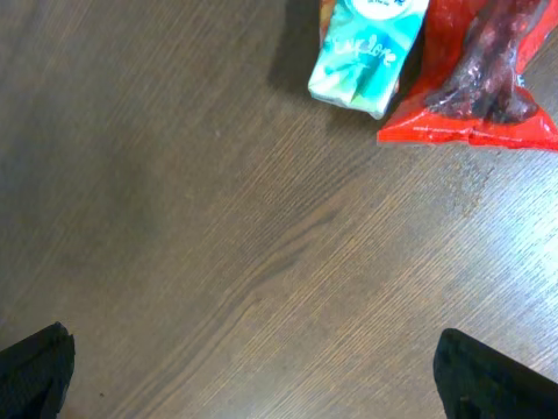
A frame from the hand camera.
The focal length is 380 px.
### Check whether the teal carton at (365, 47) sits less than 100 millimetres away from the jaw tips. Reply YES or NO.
NO

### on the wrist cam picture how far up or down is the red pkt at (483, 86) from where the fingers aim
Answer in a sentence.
It's 45 millimetres up.

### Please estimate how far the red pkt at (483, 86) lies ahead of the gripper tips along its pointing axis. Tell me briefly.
159 millimetres along the approach axis.

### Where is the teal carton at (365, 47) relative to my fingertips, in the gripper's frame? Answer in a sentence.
It's 69 millimetres right, 65 millimetres up and 183 millimetres forward in the gripper's frame.

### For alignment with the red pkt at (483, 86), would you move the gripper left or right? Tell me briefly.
Right, as far as I can tell.

